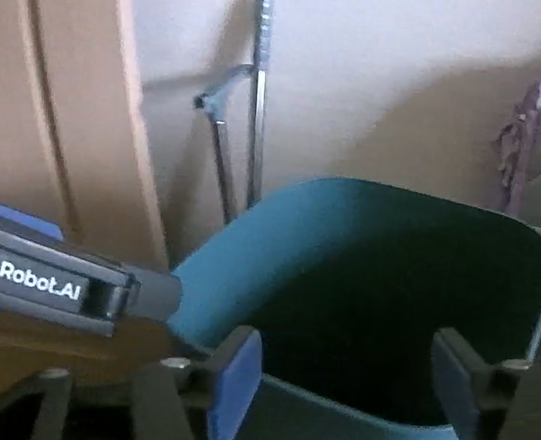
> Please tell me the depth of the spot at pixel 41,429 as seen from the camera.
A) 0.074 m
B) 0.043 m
A) 0.074 m
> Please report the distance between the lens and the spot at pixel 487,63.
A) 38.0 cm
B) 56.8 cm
B) 56.8 cm
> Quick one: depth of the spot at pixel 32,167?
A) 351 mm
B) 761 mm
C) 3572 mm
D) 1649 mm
B) 761 mm
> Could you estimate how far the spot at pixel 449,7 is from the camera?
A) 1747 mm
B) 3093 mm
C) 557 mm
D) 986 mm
C) 557 mm
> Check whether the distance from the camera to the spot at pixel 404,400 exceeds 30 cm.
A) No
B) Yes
B) Yes
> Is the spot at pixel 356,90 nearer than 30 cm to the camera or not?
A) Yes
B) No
B) No
